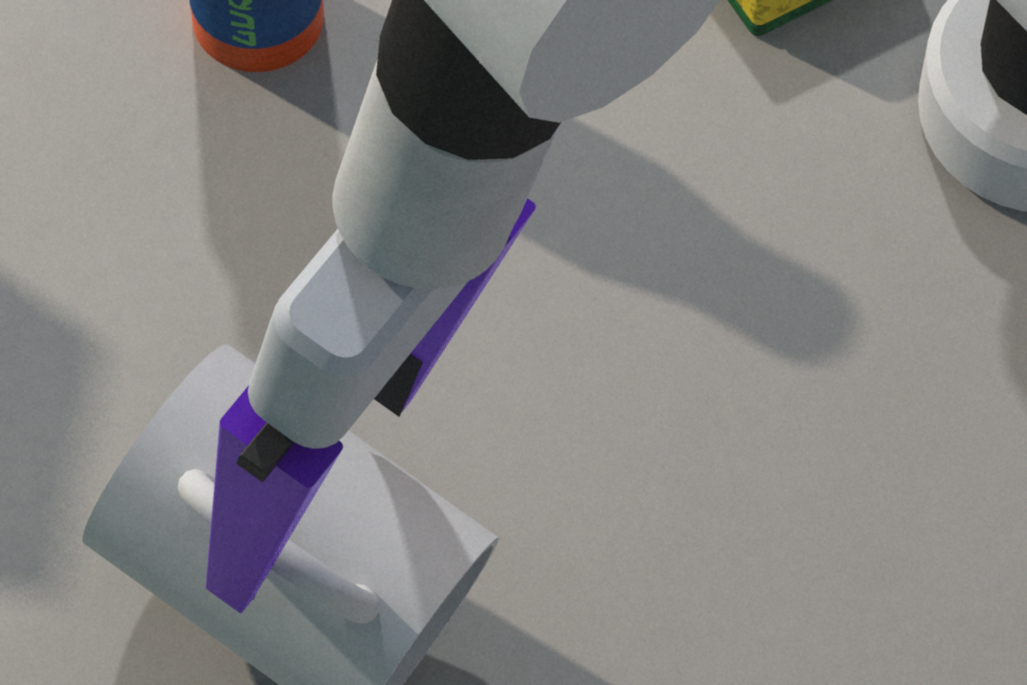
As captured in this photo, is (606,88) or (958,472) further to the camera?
(958,472)

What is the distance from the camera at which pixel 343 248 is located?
96.5 centimetres

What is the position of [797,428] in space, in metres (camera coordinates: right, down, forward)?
(0.091, 0.028, 1.236)

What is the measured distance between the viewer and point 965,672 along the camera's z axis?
3.928 ft

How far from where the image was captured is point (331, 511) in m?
1.13

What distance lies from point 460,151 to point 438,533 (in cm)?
25.8

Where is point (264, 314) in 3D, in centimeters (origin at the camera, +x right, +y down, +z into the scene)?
(-8.1, -0.9, 125.4)

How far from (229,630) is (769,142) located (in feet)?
0.88

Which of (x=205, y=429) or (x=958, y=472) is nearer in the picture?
(x=205, y=429)

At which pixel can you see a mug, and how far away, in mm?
[327,570], 1091 mm

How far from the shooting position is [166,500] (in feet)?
3.70

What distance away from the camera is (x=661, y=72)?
1297mm

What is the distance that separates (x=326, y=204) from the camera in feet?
4.17

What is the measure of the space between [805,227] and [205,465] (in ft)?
0.81

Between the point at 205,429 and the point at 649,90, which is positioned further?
the point at 649,90

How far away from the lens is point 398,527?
113.0 centimetres

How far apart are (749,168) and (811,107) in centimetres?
3.2

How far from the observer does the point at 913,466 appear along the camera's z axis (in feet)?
4.04
